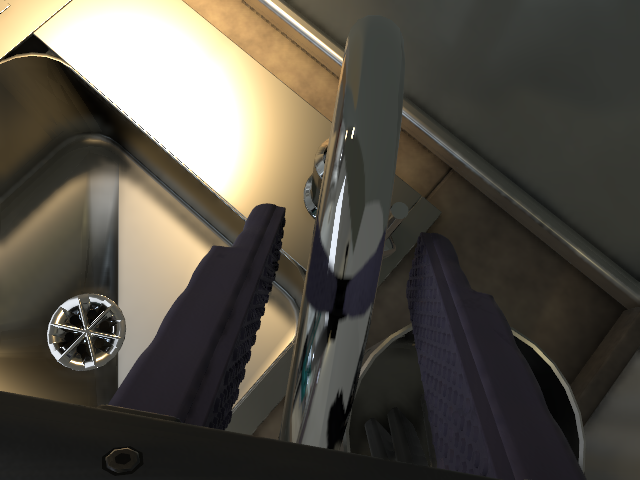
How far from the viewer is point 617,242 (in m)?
0.45

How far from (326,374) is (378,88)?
9.2 centimetres

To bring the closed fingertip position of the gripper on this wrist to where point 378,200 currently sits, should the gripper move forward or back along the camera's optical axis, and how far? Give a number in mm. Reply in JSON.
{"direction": "back", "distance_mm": 30}

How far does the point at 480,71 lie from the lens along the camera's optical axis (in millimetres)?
404

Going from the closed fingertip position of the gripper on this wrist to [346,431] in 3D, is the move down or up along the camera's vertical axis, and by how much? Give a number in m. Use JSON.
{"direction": "down", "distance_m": 0.086}

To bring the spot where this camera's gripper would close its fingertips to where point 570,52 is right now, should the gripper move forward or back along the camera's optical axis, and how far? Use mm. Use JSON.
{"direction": "forward", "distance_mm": 128}

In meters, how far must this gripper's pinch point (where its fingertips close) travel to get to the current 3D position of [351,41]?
0.08

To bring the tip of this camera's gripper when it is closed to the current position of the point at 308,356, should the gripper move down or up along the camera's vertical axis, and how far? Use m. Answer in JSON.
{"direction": "down", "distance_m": 0.032}

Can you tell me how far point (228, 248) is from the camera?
0.526 feet

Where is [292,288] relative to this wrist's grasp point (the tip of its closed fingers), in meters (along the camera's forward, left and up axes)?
(0.373, 0.037, -0.045)

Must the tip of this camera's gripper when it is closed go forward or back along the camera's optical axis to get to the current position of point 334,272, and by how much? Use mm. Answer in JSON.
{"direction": "back", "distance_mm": 34}

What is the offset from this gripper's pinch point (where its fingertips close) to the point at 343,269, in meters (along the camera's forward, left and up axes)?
(-0.034, 0.003, -0.005)

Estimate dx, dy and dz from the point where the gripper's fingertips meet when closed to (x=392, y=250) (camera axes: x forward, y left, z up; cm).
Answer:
(21.2, -4.2, -0.4)

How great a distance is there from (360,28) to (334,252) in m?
0.10

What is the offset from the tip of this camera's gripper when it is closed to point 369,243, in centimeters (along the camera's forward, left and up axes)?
(-3.3, -0.5, 0.3)

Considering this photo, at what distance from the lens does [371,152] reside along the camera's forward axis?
0.18 metres

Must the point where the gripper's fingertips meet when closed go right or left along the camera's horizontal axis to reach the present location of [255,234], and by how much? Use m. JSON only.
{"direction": "left", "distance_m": 0.029}

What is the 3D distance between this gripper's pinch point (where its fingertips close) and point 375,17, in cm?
9.2

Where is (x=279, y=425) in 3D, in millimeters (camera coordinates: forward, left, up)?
(444, 31, -141)
